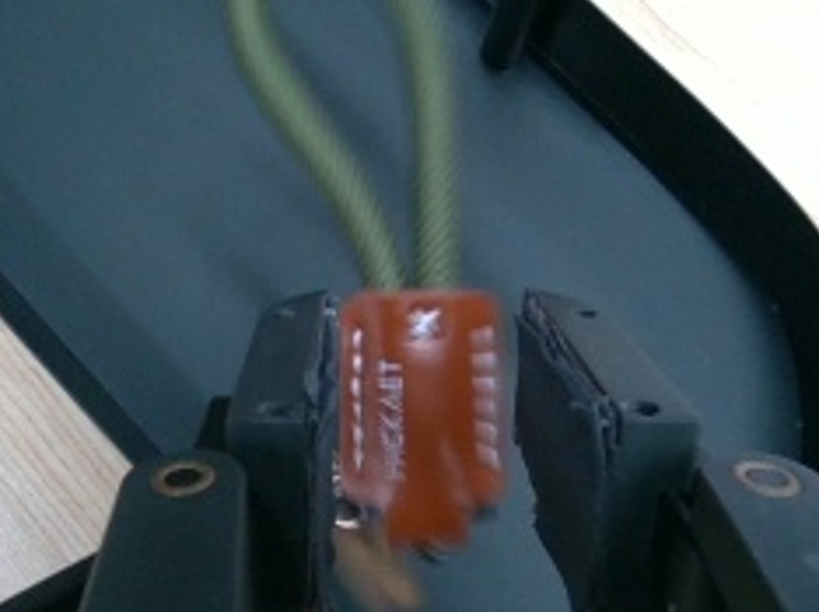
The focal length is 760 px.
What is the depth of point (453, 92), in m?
0.21
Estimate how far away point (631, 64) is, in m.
0.19
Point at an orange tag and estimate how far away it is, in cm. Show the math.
Pixel: (418, 417)
Edges: (423, 292), (423, 547)
Size in pixels = 547 − 292 = 255 px
True size ≈ 3.3 cm
Distance from the camera = focal length × true size / size in pixels = 760 × 3.3 / 255 = 9.8 cm
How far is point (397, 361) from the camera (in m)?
0.10
